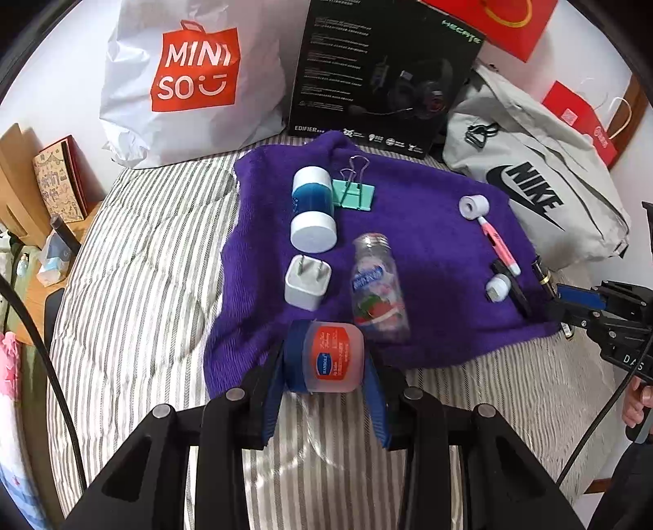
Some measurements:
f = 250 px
the small lip-balm jar at 333,357 depth estimate (mm) = 107
the striped bed at 135,326 depth estimate (mm) = 156
the purple towel at 429,261 depth estimate (mm) = 227
the point at 365,231 depth estimate (mm) = 229
the point at 471,371 depth estimate (mm) = 185
the point at 415,182 depth estimate (mm) = 264
the point at 287,160 or the point at 443,133 farther away = point at 443,133
farther one between the point at 457,398 and the point at 192,411 = point at 457,398
